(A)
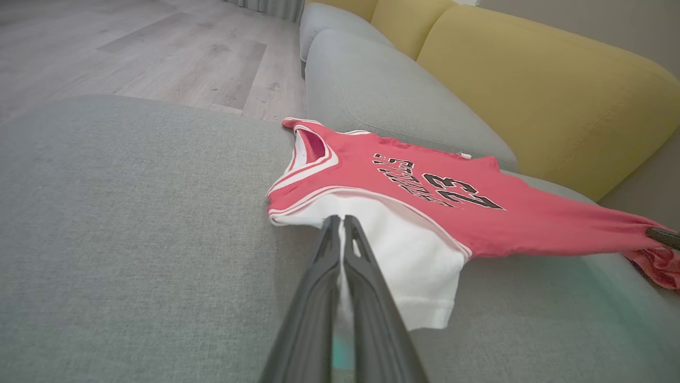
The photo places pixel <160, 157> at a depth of 25.1 centimetres.
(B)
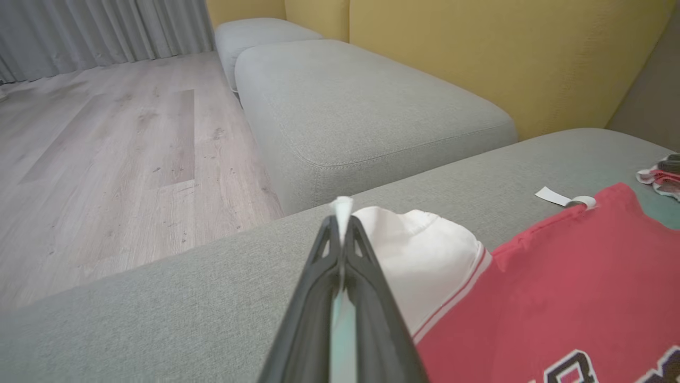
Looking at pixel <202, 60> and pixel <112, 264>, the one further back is pixel <202, 60>.
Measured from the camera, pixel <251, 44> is 128.9 centimetres away.
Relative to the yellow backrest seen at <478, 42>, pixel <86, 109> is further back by 91.8 centimetres.
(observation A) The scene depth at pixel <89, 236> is 17.3 centimetres.
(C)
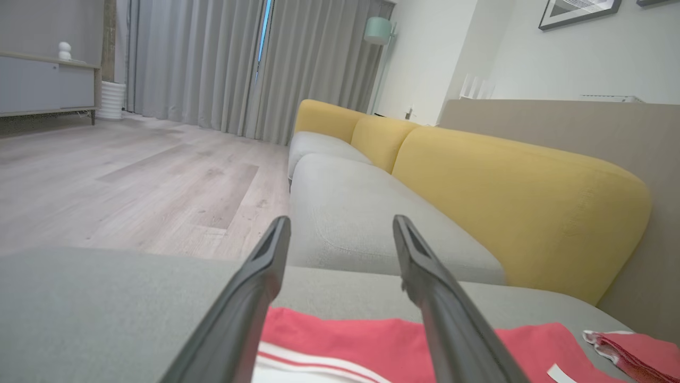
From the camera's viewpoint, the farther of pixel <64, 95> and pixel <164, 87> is pixel <164, 87>.
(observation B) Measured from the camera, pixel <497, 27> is 63.3 centimetres away.
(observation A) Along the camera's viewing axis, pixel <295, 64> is 182.7 centimetres out.
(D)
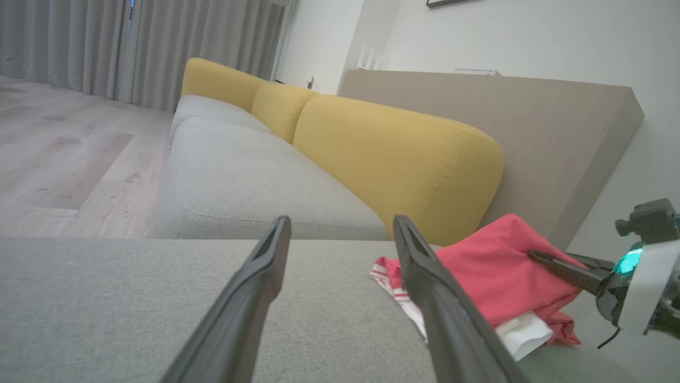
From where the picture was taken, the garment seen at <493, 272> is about 32.1 centimetres away.
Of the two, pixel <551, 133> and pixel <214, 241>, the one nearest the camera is pixel <214, 241>.
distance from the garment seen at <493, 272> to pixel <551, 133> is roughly 67.2 centimetres
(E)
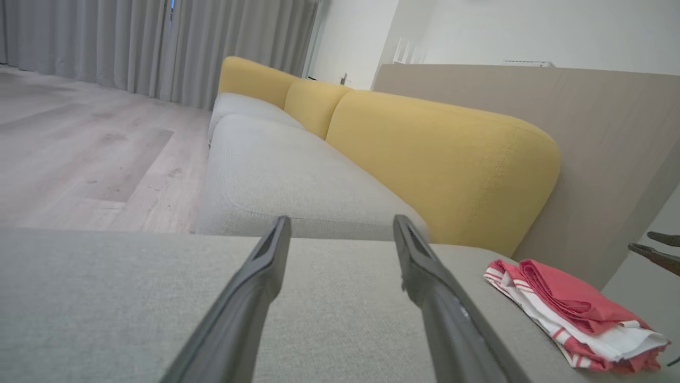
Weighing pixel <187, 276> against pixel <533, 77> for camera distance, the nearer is pixel <187, 276>.
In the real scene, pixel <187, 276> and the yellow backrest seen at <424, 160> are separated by 75.4 centimetres, point to point.
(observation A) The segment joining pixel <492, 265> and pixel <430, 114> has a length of 50.9 centimetres.
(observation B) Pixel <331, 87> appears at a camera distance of 66.8 centimetres.
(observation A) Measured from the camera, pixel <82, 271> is 15.7 centimetres away.
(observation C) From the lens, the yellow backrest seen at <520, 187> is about 76.4 centimetres away.
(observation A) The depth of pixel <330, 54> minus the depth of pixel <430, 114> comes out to 28.5 centimetres.
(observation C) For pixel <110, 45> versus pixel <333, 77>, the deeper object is pixel <333, 77>.
